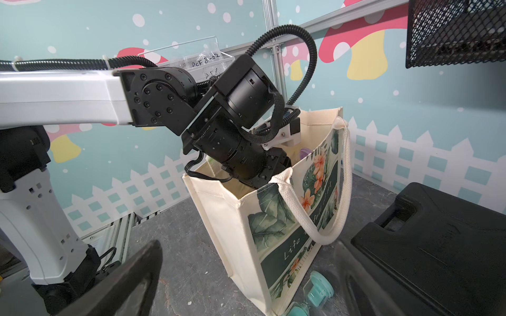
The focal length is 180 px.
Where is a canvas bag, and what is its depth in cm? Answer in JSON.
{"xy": [266, 225], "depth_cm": 25.0}
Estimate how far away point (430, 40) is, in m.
0.222
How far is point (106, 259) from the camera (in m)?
0.504
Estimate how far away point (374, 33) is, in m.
0.426
